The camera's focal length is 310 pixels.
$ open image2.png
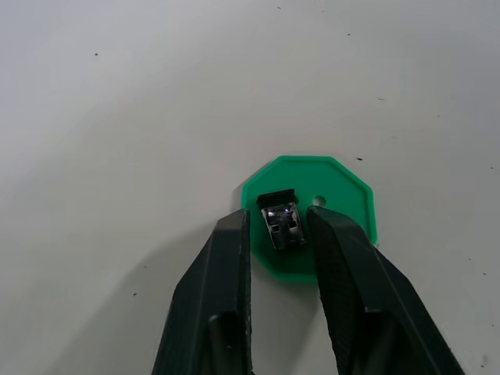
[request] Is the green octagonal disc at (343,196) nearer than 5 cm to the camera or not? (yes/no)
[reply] No
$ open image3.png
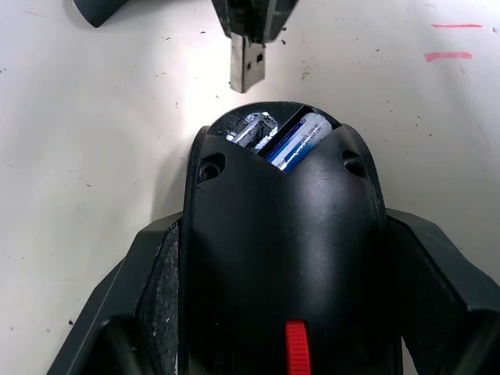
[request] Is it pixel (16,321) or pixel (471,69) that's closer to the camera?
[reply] Pixel (16,321)
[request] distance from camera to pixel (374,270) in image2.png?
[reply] About 6.5 cm
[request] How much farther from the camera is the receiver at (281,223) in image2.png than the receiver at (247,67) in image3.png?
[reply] 2.6 cm
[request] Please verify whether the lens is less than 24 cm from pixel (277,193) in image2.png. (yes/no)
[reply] Yes
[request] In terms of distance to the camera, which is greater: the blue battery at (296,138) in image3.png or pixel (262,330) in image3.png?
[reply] The blue battery at (296,138) in image3.png
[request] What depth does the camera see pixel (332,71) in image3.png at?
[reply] About 13.3 cm
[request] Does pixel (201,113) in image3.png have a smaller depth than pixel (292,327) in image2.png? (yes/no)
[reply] No
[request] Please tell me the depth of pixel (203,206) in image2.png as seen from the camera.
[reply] About 11.7 cm
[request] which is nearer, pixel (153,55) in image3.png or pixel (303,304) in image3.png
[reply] Pixel (303,304) in image3.png
